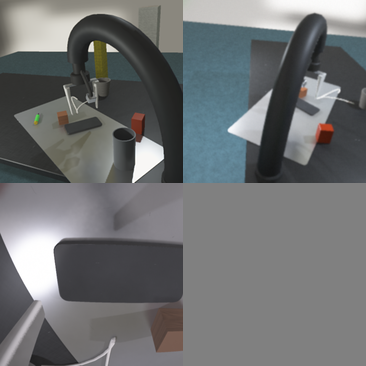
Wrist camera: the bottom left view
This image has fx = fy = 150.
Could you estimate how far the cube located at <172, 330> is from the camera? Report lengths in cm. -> Roughly 15.2 centimetres
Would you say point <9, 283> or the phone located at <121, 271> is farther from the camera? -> Point <9, 283>
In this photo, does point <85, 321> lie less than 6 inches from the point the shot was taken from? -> No
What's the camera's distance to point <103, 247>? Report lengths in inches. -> Roughly 5.9 inches
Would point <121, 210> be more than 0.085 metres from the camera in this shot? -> Yes
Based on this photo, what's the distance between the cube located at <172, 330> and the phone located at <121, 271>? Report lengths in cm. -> Roughly 9.0 centimetres
